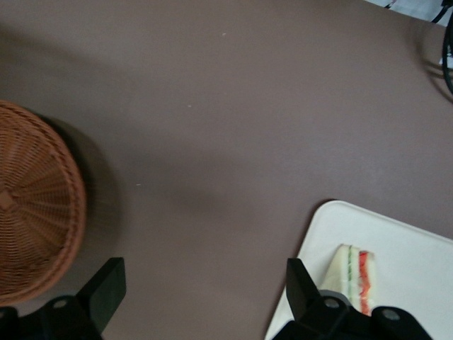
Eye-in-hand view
Prompt: Estimate depth: the cream tray at [417, 269]. Report lengths in cm. Round it.
Response: 40 centimeters.

Prompt: am i left of the cream tray at [417, 269]
Response: Yes.

Prompt: sideways offset the basket at [35, 213] vs gripper
Report lengths in cm. Round it.
Response: Left by 28 centimeters.

Prompt: For this image, determine the depth of the sandwich at [354, 272]. Report lengths in cm. Round it.
Response: 39 centimeters.

Prompt: What lateral offset do the fingertips have to make up to be aligned with the sandwich at [354, 272] in cm? Round it.
Response: Right by 19 centimeters.

Prompt: After going 60 centimeters forward, am I still short of the basket at [35, 213]?
Response: No.

